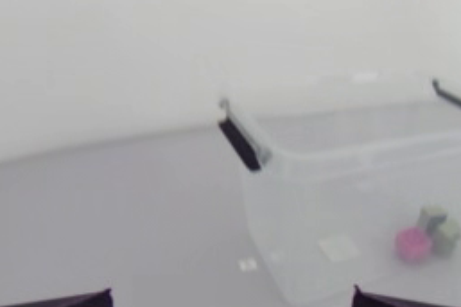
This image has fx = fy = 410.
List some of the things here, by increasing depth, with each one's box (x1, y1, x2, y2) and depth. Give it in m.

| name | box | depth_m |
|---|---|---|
| gray object | [416, 205, 448, 237] | 0.379 |
| pink object | [395, 226, 432, 262] | 0.399 |

